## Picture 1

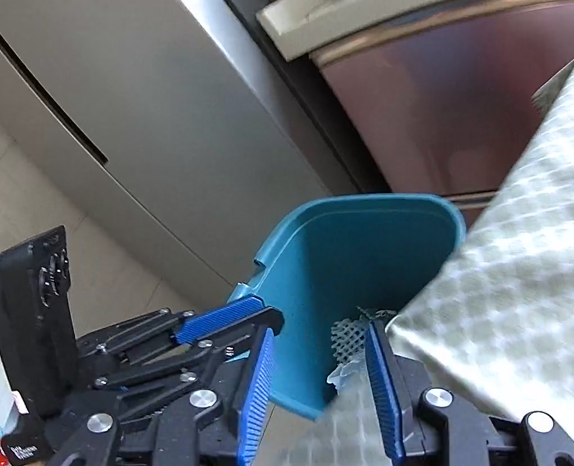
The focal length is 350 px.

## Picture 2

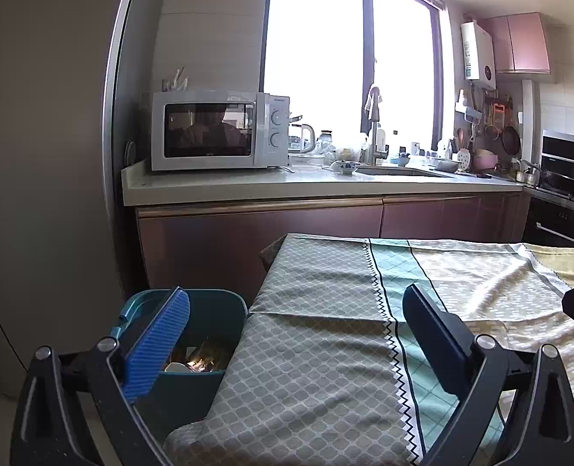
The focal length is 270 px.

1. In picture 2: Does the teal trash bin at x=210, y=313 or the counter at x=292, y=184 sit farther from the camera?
counter
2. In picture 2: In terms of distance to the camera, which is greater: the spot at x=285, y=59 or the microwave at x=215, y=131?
spot at x=285, y=59
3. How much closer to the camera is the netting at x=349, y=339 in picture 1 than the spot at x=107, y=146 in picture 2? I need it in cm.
6.7
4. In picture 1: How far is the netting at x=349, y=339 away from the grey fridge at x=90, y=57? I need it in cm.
60.2
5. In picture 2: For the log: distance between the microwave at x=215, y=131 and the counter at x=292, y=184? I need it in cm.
30.5
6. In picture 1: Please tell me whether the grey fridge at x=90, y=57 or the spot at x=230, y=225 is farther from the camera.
spot at x=230, y=225
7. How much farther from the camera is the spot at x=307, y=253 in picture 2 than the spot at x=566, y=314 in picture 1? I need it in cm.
35.9
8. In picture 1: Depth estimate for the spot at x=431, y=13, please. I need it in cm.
33.0
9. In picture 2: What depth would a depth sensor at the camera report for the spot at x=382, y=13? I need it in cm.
122.0
